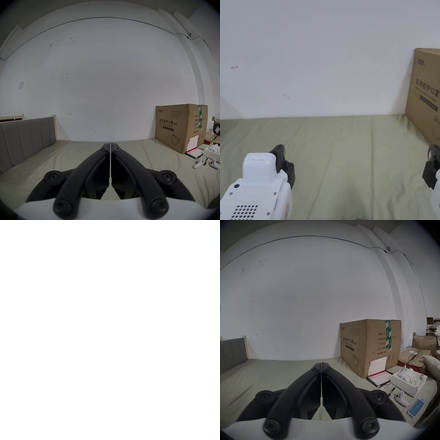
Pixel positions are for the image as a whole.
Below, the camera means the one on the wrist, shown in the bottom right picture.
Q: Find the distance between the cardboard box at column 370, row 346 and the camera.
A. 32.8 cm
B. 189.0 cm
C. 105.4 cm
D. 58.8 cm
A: D.
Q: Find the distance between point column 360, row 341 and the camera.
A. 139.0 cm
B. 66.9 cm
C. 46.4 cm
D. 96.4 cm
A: B.
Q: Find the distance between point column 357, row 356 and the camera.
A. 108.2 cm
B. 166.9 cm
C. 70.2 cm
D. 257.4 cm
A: C.
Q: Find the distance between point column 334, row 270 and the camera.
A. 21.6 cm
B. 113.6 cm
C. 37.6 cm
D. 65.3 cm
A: B.
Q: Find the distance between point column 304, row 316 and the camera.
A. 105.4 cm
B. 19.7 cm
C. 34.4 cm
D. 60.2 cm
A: A.
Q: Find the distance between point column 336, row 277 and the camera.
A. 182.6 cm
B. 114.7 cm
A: B.
